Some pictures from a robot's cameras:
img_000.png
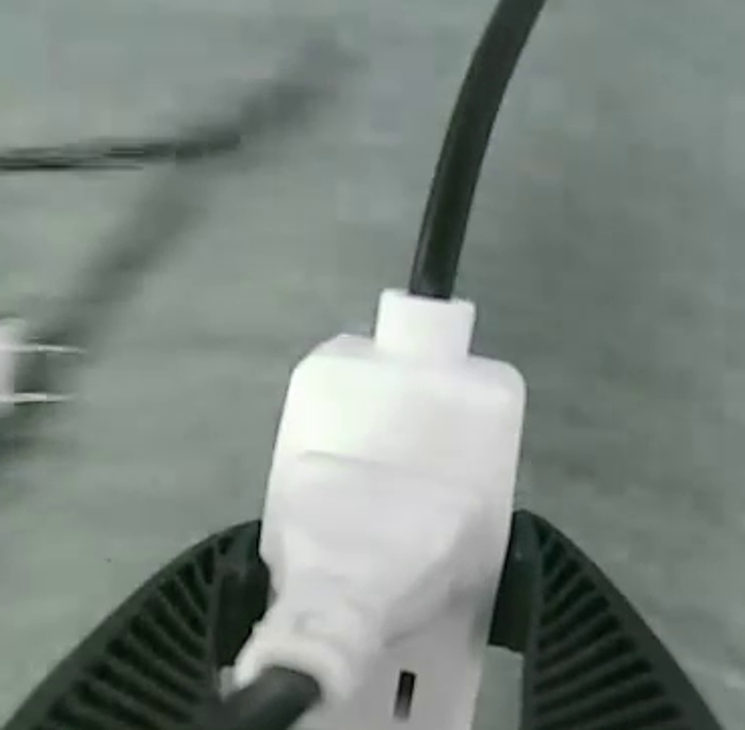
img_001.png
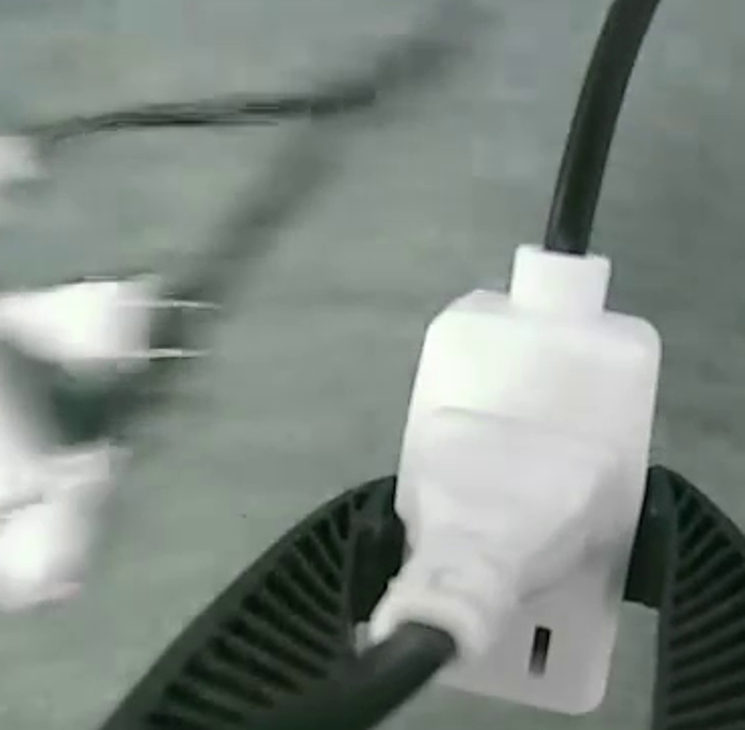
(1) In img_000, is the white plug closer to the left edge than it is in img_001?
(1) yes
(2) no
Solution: (1) yes
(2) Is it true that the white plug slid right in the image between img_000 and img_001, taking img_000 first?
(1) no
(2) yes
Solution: (2) yes
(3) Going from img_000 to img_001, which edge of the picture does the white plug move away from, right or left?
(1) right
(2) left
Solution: (2) left
